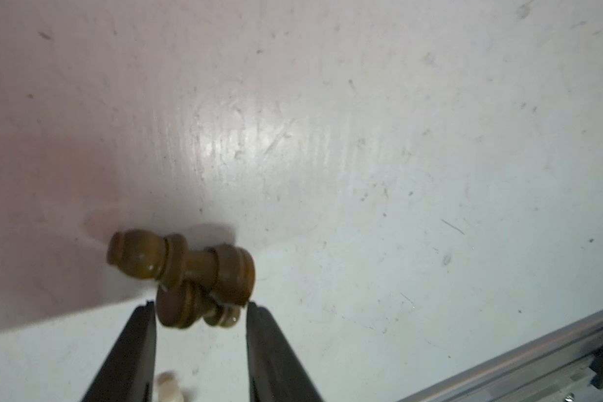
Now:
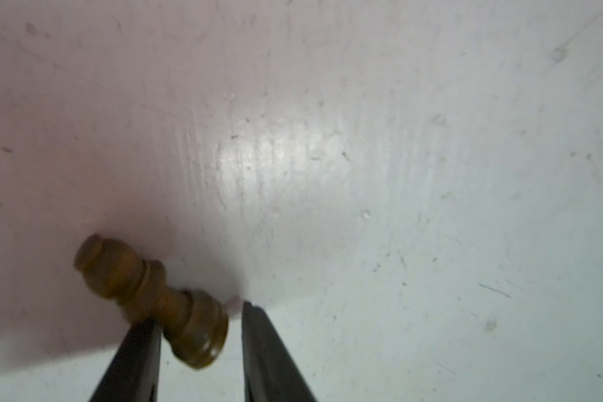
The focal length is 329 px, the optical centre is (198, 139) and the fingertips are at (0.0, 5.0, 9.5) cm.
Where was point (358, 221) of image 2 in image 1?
[354, 149]
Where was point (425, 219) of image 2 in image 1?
[407, 154]
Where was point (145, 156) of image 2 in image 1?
[177, 61]
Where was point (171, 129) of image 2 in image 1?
[205, 35]
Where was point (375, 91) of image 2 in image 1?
[382, 23]
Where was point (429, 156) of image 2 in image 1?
[417, 93]
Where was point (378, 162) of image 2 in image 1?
[377, 93]
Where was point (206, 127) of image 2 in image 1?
[236, 38]
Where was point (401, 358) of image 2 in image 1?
[374, 288]
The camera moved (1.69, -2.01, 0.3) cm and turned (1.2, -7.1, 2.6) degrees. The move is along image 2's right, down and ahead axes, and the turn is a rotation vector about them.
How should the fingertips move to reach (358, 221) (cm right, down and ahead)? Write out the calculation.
In image 1: (354, 149)
Lens distortion: small
With the camera's turn undone = (354, 149) rotated by (-1.2, 7.1, -2.6) degrees = (408, 148)
Shift in y = 148 - 221 = -73 px
Pixels from centre = 148 - 139 = 9 px
Depth = (focal length × move down - pixels from centre × move ahead) / shift = (329 × (-2.01) - 9 × 0.3) / (-73) = (-661.29 - 2.7) / (-73) = -663.99 / (-73) = 9.1 cm
Right of the camera ≈ 4.4 cm
Down from the camera ≈ 2.1 cm
From the fingertips = (right, down, depth) - fingertips = (4.4, 2.1, 9.1) - (0.0, 5.0, 9.5) = (4.4, -2.9, -0.4) cm
Is that point where the fingertips would close? no
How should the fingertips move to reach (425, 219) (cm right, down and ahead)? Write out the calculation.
In image 1: (407, 154)
Lens distortion: small
With the camera's turn undone = (407, 154) rotated by (-1.2, 7.1, -2.6) degrees = (470, 151)
Shift in y = 151 - 219 = -68 px
Pixels from centre = 151 - 139 = 12 px
Depth = (focal length × move down - pixels from centre × move ahead) / shift = (329 × (-2.01) - 12 × 0.3) / (-68) = (-661.29 - 3.6) / (-68) = -664.89 / (-68) = 9.8 cm
Right of the camera ≈ 6.8 cm
Down from the camera ≈ 2.2 cm
From the fingertips = (right, down, depth) - fingertips = (6.8, 2.2, 9.8) - (0.0, 5.0, 9.5) = (6.8, -2.8, 0.3) cm
Is that point where the fingertips would close? no
